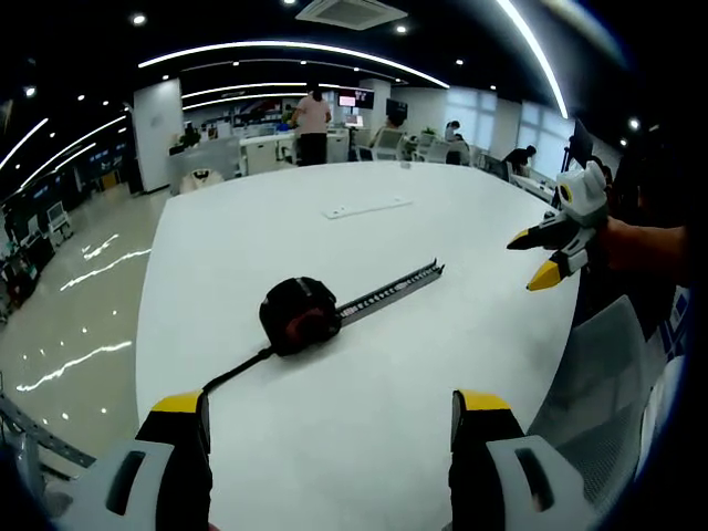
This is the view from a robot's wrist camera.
**Which is at less depth: pixel (x=500, y=248) or pixel (x=388, y=149)?**
Pixel (x=500, y=248).

**What's the distance to pixel (x=416, y=325) from the camera position? Answer in mm.**
309mm.

**Would you say pixel (x=314, y=241) or pixel (x=416, y=410) is farther from the camera?**
Pixel (x=314, y=241).

**Tell me the distance between the camera and pixel (x=211, y=319). Answer in mm.**
300mm.

**Camera distance of pixel (x=480, y=129)? Answer in mm.**
4255mm.

**What's the as-the-crow-flies distance from pixel (x=416, y=410) to pixel (x=500, y=248)? Answer in mm.**
498mm.

**How far from pixel (x=388, y=149) is pixel (x=416, y=325)? Answer in mm.**
3269mm.

